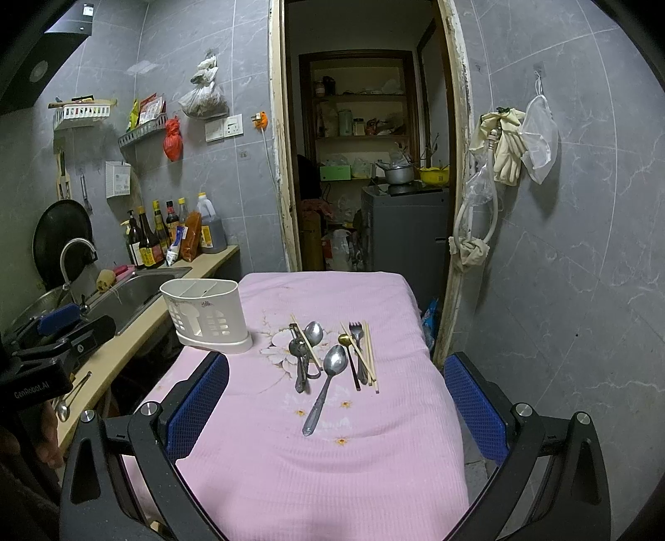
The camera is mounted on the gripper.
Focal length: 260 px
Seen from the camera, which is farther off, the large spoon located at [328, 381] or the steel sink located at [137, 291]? The steel sink
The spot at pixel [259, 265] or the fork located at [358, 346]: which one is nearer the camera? The fork located at [358, 346]
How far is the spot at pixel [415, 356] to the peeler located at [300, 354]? ~8.1 inches
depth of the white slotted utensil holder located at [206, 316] ~16.4 inches
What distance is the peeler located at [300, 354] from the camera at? ~17.4 inches
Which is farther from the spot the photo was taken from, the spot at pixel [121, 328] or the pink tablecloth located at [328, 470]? The spot at pixel [121, 328]
